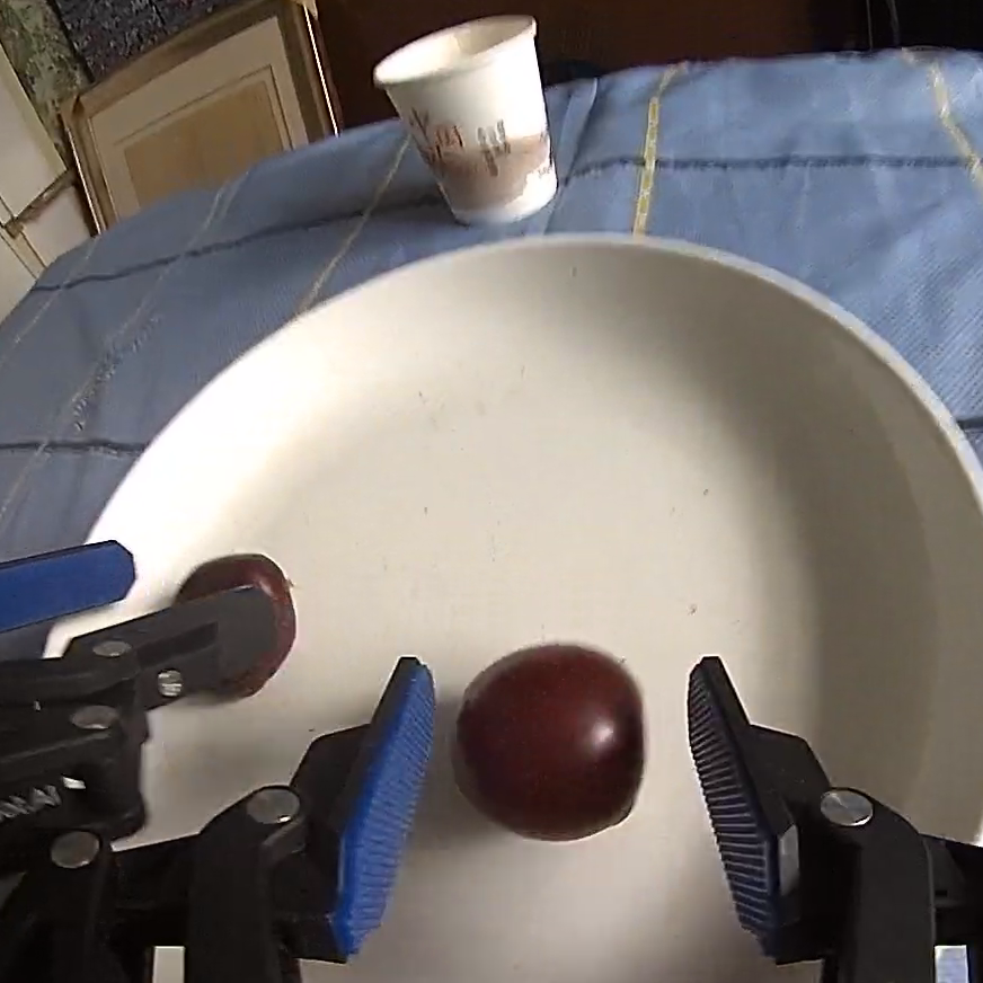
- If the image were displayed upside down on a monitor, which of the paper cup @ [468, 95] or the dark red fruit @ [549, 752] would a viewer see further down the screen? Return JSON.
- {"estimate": "the paper cup"}
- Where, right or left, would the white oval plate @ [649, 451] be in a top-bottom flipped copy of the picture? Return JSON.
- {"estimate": "right"}
